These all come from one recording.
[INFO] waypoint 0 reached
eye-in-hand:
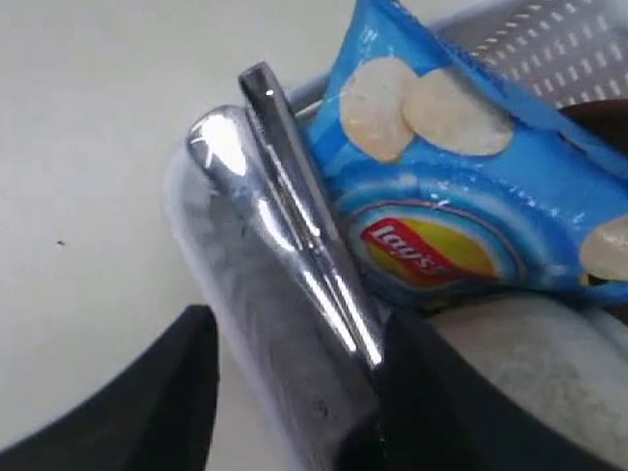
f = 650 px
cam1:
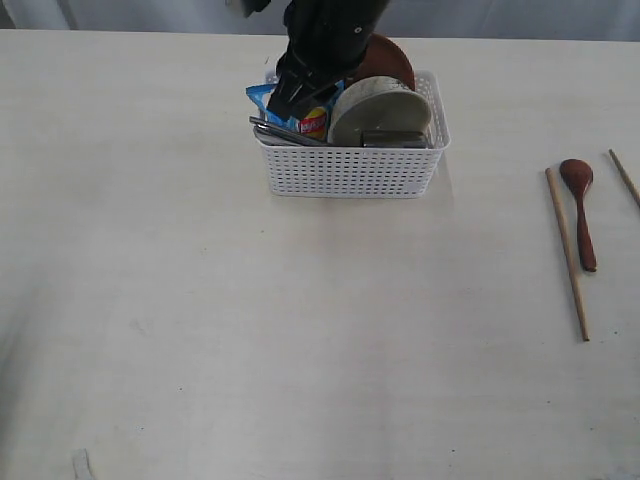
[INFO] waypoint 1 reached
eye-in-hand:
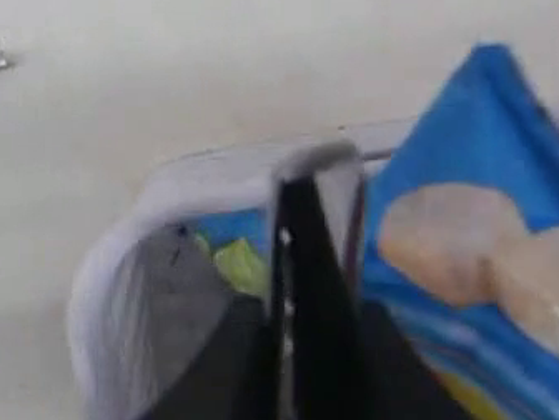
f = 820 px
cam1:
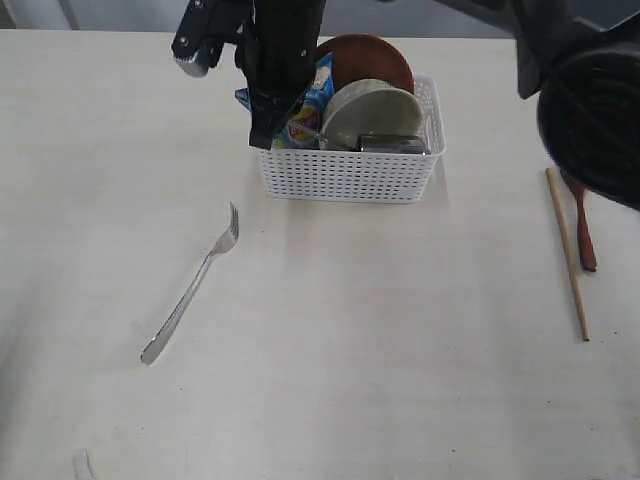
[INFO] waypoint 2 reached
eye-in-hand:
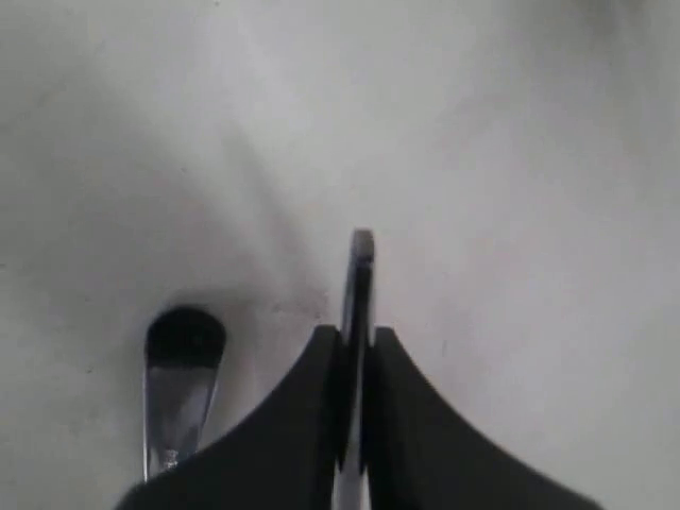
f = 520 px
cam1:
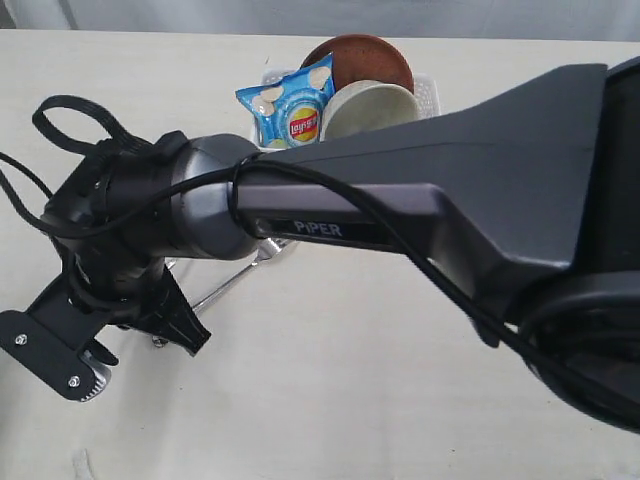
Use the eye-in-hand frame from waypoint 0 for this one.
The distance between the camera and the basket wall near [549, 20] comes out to eight inches.
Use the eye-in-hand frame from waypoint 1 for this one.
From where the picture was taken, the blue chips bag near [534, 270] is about five inches away.
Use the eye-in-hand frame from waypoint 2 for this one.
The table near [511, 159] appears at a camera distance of six inches.
